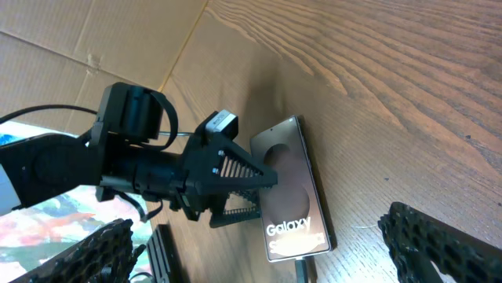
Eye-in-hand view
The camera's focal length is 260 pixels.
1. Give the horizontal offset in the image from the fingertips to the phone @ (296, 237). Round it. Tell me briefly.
5 cm right, more or less.
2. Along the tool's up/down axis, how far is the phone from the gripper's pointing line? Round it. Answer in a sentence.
I'd say 14 cm down.
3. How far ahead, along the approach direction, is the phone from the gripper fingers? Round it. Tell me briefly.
About 14 cm.
